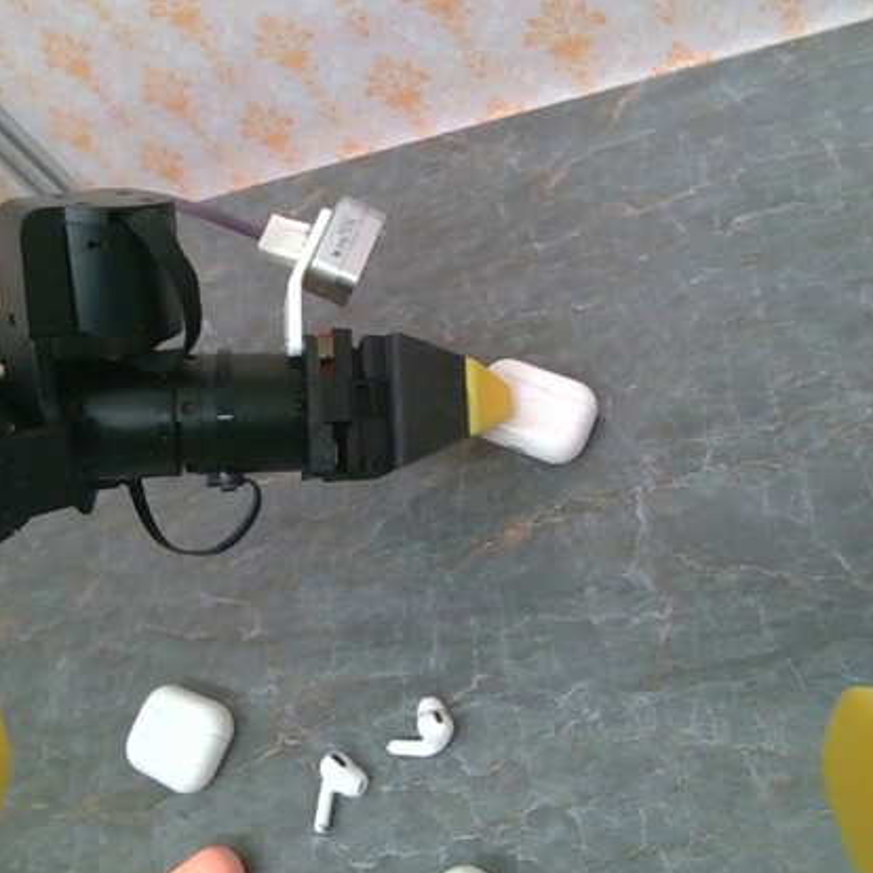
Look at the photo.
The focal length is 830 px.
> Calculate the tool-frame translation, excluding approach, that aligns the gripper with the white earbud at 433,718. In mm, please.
right: 9 mm and down: 199 mm
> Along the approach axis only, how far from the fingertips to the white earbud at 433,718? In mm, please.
192 mm
